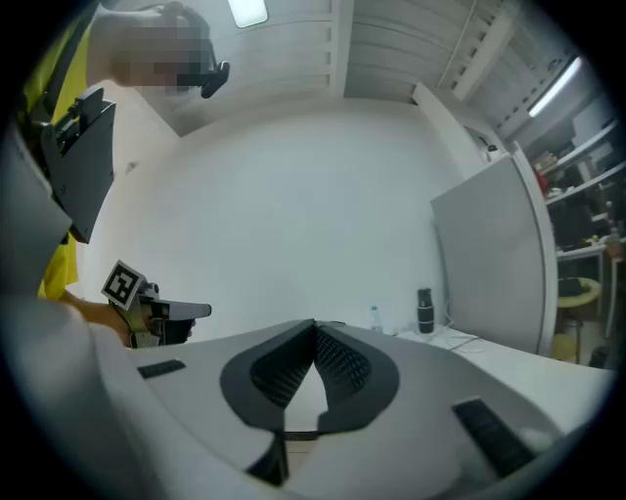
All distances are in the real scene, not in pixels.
The estimated distance from the spot at pixel (209, 336) to the spot at pixel (374, 242) is 106.8cm.
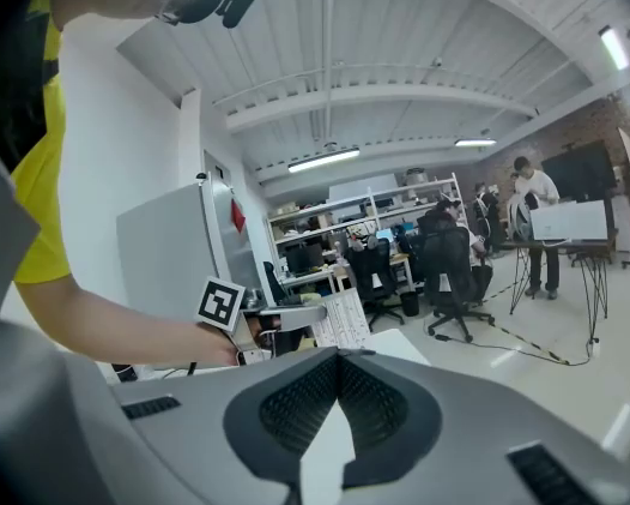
The estimated distance from the spot at pixel (329, 181) to the spot at pixel (260, 110) is 217.4cm.
